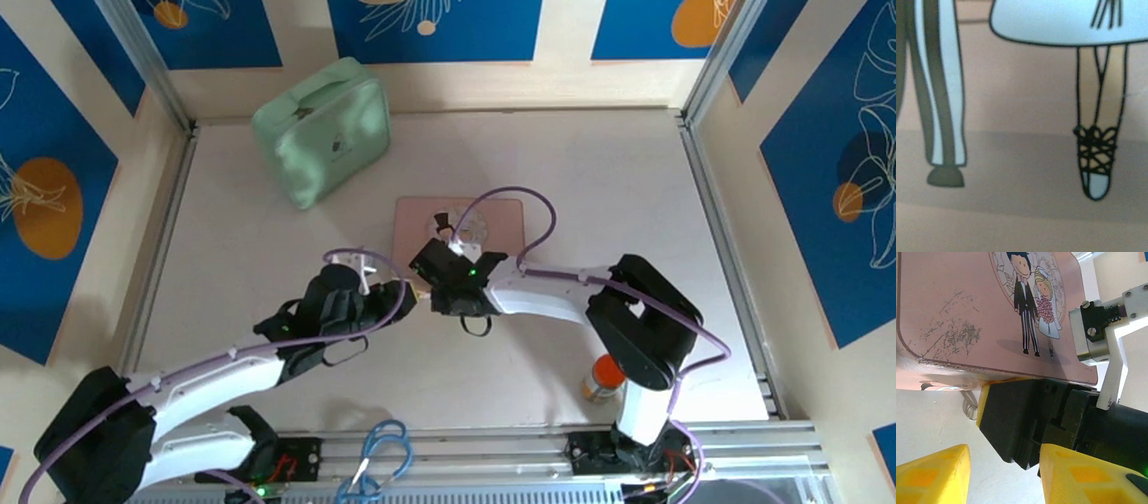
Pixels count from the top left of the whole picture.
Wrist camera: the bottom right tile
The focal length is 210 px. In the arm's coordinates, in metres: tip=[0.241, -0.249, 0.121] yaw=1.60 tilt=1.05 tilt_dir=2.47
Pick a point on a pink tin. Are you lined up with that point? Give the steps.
Pink tin: at (964, 315)
Going straight down, the gripper lands at: (903, 447)
Error right in the picture ≈ -0.007 m (measured parallel to the ground, though from here the point appears right of the landing spot)
Error up in the picture ≈ 0.080 m
Picture right, in the arm's axes = (cos(yaw), sin(yaw)) = (cos(1.60), sin(1.60)) = (-0.029, 1.000)
Picture up, in the arm's axes = (-sin(yaw), cos(yaw)) = (-1.000, -0.029)
Move = error right * picture right + error up * picture up = -0.007 * (-0.029, 1.000) + 0.080 * (-1.000, -0.029) = (-0.080, -0.009) m
New position = tip + move = (0.241, -0.249) + (-0.080, -0.009) = (0.161, -0.258) m
Distance to move = sqrt((-0.080)^2 + (-0.009)^2) = 0.081 m
Lined up (within 0.02 m)? 0.081 >= 0.02, so no
